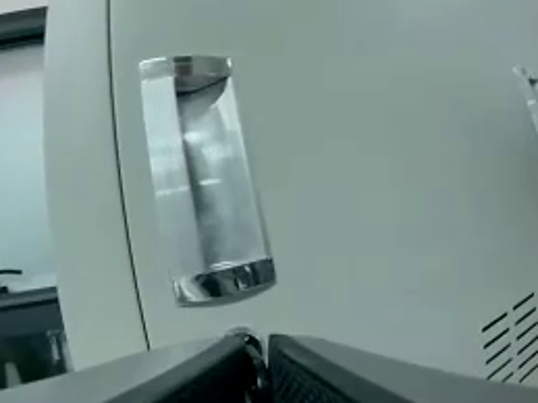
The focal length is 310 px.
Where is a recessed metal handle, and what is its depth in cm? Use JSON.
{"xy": [202, 177], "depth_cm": 13.2}
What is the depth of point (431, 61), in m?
0.189
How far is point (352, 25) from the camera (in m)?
0.175
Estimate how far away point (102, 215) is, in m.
0.118
